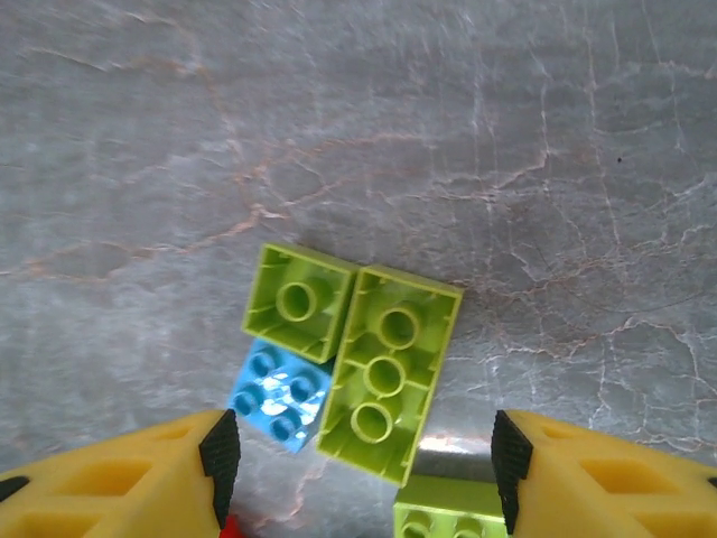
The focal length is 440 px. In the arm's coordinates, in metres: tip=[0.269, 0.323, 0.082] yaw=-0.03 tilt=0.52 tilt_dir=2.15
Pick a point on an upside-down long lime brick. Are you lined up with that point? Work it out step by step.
Upside-down long lime brick: at (387, 373)
Where the gripper would land: (410, 373)
Gap right in the image ≈ -0.009 m
Gap up in the image ≈ -0.001 m
Image right, in the arm's axes = (cos(yaw), sin(yaw)) = (cos(-0.03), sin(-0.03)) = (1.000, -0.030)
Image up, in the arm's axes = (-sin(yaw), cos(yaw)) = (0.030, 1.000)
Move = gap right × image right + gap up × image up = -0.009 × (1.000, -0.030) + (-0.001) × (0.030, 1.000) = (-0.009, -0.001) m
Target = tip + move = (0.269, 0.323) + (-0.009, -0.001) = (0.260, 0.322) m
Length of the move = √((-0.009)² + (-0.001)²) = 0.009 m
Lined up (within 0.02 m)? 0.009 < 0.02, so yes
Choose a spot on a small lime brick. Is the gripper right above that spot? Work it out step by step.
Small lime brick: at (298, 303)
Where the gripper would land: (410, 373)
Gap right in the image ≈ -0.040 m
Gap up in the image ≈ 0.021 m
Image right, in the arm's axes = (cos(yaw), sin(yaw)) = (cos(-0.03), sin(-0.03)) = (1.000, -0.030)
Image up, in the arm's axes = (-sin(yaw), cos(yaw)) = (0.030, 1.000)
Move = gap right × image right + gap up × image up = -0.040 × (1.000, -0.030) + 0.021 × (0.030, 1.000) = (-0.039, 0.022) m
Target = tip + move = (0.269, 0.323) + (-0.039, 0.022) = (0.230, 0.345) m
Length of the move = √((-0.039)² + 0.022²) = 0.045 m
Lined up (within 0.02 m)? 0.045 ≥ 0.02, so no
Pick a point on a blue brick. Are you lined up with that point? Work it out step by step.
Blue brick: at (279, 393)
Where the gripper would land: (410, 373)
Gap right in the image ≈ -0.047 m
Gap up in the image ≈ -0.011 m
Image right, in the arm's axes = (cos(yaw), sin(yaw)) = (cos(-0.03), sin(-0.03)) = (1.000, -0.030)
Image up, in the arm's axes = (-sin(yaw), cos(yaw)) = (0.030, 1.000)
Move = gap right × image right + gap up × image up = -0.047 × (1.000, -0.030) + (-0.011) × (0.030, 1.000) = (-0.047, -0.010) m
Target = tip + move = (0.269, 0.323) + (-0.047, -0.010) = (0.222, 0.313) m
Length of the move = √((-0.047)² + (-0.010)²) = 0.048 m
Lined up (within 0.02 m)? 0.048 ≥ 0.02, so no
